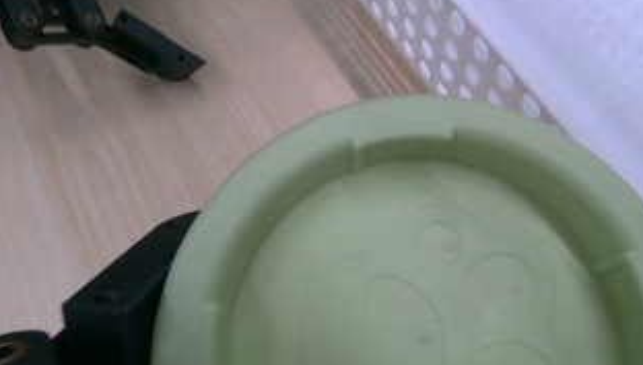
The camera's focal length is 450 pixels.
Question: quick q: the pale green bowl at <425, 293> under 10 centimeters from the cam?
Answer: yes

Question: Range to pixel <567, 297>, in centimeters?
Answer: about 6.7 centimeters

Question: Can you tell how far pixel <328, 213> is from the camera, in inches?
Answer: about 2.9 inches

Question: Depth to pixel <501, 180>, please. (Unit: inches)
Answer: about 2.9 inches

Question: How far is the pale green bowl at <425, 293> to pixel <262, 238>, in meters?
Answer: about 0.028 meters

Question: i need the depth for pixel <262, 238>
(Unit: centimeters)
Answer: about 7.3 centimeters

